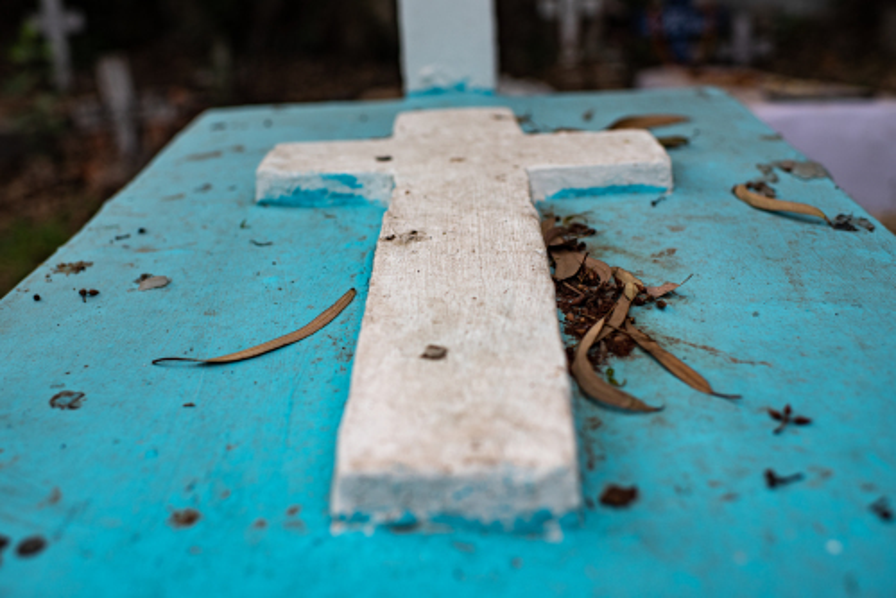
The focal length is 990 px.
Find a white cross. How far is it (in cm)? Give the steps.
Location: (461, 308)
Endpoints: (450, 512), (468, 111)
Apparent size = √((468 - 450)² + (512 - 111)²) = 401 px
Actual size ≈ 26.2 cm
Depth = focal length · actual size / apparent size = 990 · 26.2 / 401 = 64.7 cm
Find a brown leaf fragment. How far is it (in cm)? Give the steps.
Location: (276, 341)
Endpoints: (153, 364), (355, 294)
Apparent size = √((355 - 153)² + (364 - 294)²) = 214 px
Actual size ≈ 15.2 cm
Depth = focal length · actual size / apparent size = 990 · 15.2 / 214 = 70.3 cm
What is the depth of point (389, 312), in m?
0.649
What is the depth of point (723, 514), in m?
0.541
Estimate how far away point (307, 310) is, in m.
0.714
